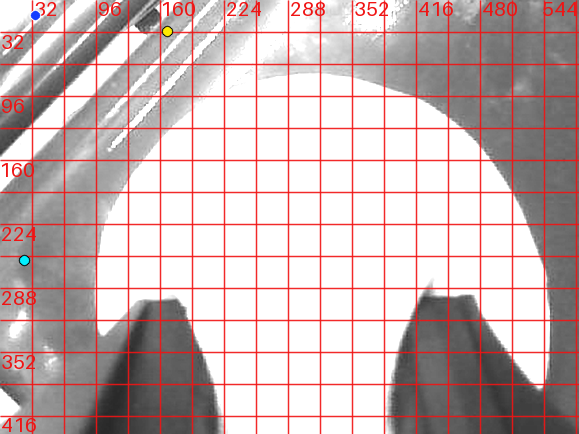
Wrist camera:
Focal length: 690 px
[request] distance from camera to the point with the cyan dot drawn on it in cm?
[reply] 18.4
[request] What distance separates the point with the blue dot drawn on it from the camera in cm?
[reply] 19.9
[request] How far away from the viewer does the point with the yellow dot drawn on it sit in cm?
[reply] 18.8
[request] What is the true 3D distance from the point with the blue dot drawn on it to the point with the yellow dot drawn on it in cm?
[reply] 4.2
